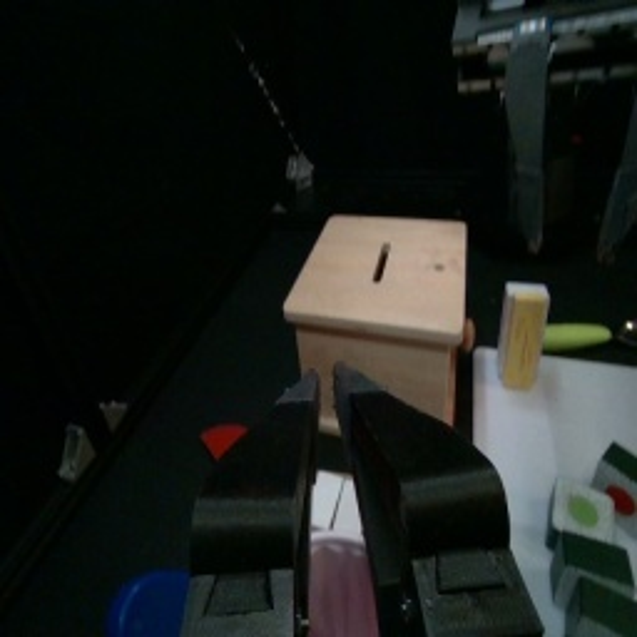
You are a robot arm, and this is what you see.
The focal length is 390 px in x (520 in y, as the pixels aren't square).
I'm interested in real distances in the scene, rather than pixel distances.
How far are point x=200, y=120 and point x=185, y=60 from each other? 54 millimeters
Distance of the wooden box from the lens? 311 millimeters
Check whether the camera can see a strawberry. No
